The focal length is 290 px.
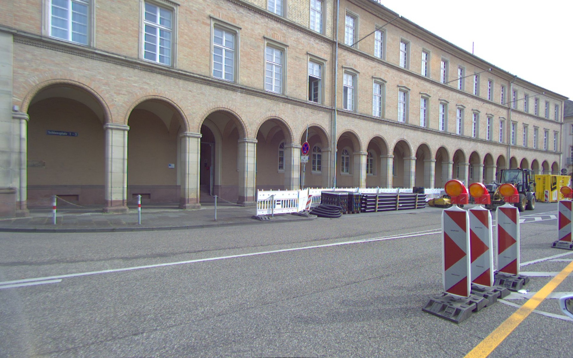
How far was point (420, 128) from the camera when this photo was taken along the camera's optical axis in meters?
25.1

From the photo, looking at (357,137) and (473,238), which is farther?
(357,137)

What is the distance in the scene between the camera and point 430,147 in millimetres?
26126

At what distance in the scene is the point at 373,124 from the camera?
21.6 metres

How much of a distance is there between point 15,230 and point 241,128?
9.70 meters

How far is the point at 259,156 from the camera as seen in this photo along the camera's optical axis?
19.5 meters

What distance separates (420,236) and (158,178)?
1310 cm

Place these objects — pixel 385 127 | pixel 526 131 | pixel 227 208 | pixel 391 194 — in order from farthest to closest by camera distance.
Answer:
pixel 526 131 > pixel 385 127 > pixel 391 194 > pixel 227 208

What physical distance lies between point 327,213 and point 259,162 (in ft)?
25.4

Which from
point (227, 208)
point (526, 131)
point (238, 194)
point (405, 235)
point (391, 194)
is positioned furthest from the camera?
point (526, 131)

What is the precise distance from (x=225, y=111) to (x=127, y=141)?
507 cm

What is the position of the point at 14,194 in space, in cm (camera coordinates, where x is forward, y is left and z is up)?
(989, 922, -41)

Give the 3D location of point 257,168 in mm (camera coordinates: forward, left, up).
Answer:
(19438, 2078, 831)

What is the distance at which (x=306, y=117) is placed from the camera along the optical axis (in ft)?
58.6

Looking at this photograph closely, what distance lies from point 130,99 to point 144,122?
11.1ft

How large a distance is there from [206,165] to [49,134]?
7.75 meters

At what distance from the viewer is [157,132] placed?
15564 millimetres

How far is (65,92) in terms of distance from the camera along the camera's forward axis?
13.0 meters

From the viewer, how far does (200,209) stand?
12483mm

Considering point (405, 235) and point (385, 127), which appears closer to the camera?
point (405, 235)

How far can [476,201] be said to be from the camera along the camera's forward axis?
77.9 feet

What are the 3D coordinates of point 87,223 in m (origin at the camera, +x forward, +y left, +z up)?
(8.68, 5.94, -1.22)
